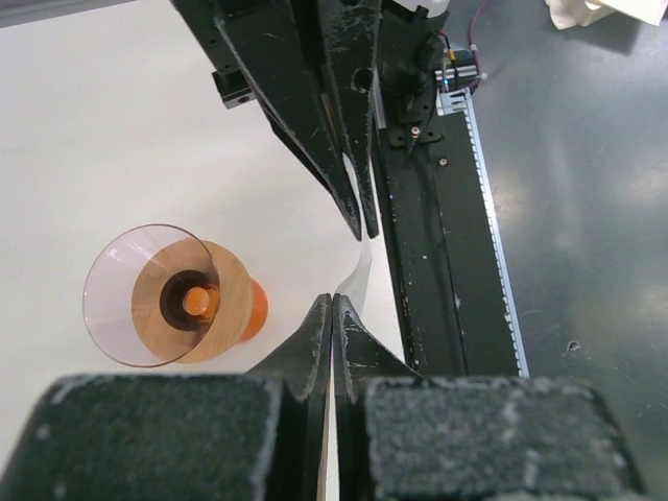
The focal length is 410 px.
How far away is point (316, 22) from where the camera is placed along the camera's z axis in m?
0.133

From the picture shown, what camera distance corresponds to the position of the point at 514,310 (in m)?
0.494

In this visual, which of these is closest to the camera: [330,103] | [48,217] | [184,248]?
[330,103]

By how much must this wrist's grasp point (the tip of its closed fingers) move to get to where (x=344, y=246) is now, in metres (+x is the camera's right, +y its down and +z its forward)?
(0.011, -0.027, 0.382)

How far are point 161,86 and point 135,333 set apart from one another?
405 millimetres

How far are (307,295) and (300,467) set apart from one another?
1.531 ft

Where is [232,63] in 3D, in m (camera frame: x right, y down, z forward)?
(-0.042, -0.076, 0.163)

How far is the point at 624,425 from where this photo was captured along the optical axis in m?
0.459

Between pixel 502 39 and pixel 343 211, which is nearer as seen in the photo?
pixel 343 211

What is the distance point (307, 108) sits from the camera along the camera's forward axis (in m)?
0.154

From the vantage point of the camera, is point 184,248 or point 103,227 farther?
point 103,227

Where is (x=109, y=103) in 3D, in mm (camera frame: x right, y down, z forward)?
(-344, -225, 608)

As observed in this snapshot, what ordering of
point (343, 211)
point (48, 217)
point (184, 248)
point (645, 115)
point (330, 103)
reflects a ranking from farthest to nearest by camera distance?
point (48, 217)
point (645, 115)
point (184, 248)
point (343, 211)
point (330, 103)

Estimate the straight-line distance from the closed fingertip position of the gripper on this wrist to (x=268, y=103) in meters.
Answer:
0.076

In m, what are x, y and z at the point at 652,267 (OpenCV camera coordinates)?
(0.381, 0.017, 0.488)

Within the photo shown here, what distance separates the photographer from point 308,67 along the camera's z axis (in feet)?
0.471

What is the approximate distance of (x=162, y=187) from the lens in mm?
572

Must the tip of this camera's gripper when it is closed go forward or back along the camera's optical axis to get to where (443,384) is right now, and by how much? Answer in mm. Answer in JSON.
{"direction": "back", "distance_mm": 115}

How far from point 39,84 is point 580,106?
2.608 ft

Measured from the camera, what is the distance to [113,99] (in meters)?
0.608

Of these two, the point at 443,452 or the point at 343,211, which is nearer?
the point at 443,452

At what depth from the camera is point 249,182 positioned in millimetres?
561

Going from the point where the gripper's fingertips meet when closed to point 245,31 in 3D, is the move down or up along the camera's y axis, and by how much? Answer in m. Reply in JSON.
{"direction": "up", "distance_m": 0.086}

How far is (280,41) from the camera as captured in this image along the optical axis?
0.431 feet

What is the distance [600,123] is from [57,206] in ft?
2.484

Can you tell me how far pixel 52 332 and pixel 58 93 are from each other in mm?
363

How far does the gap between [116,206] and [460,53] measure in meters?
0.526
